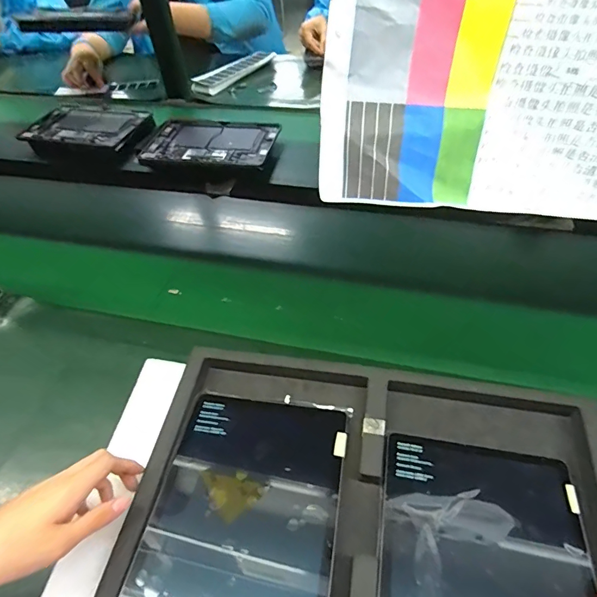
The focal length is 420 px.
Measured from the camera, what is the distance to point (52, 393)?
50.2cm

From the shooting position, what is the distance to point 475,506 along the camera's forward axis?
2.205 ft

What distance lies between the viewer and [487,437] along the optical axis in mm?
432

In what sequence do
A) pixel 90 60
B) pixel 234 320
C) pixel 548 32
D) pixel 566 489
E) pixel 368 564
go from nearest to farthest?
1. pixel 548 32
2. pixel 368 564
3. pixel 566 489
4. pixel 234 320
5. pixel 90 60

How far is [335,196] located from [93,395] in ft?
1.297

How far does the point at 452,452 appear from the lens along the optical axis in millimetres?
417

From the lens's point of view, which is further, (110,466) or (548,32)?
(110,466)

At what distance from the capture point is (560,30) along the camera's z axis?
21.7 centimetres

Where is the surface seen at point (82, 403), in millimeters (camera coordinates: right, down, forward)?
(-254, 123, 491)

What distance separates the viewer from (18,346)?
1.776 feet

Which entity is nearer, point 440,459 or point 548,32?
point 548,32

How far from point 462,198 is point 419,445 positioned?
0.876 feet

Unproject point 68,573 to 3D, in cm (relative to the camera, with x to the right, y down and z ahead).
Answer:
(-19.6, 23.4, 35.4)

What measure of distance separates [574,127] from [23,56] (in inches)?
59.96

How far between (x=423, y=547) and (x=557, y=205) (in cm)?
29.5

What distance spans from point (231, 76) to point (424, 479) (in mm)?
1043

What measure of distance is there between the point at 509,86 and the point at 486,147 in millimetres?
34

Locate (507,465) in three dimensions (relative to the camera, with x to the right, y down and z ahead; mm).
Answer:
(202, 161, 403)

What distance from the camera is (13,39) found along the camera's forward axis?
1.192 meters

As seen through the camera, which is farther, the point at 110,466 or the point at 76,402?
the point at 76,402

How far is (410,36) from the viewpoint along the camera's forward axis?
0.752 ft

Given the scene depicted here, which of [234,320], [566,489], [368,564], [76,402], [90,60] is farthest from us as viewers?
[90,60]

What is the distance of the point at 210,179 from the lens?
80.2 centimetres
